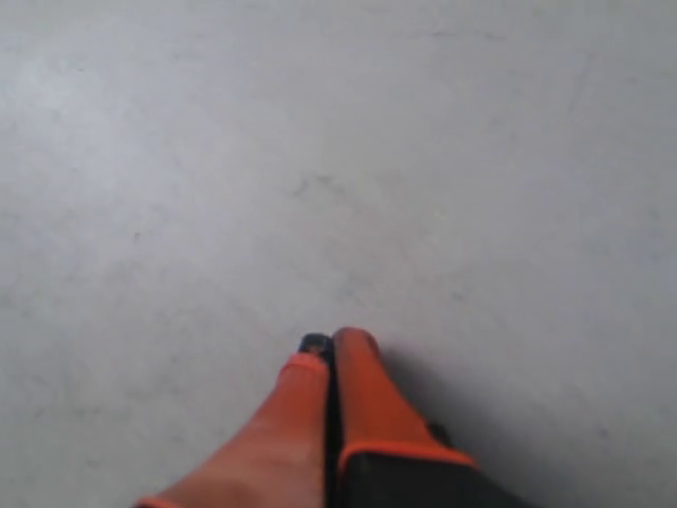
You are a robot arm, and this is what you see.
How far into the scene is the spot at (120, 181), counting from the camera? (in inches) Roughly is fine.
6
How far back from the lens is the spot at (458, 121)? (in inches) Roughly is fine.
6
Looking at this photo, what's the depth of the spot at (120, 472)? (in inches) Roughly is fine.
5
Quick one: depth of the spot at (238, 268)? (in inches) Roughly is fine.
6
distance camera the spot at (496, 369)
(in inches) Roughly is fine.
5
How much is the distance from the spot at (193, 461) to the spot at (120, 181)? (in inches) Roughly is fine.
3
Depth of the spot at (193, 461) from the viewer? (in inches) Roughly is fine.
5
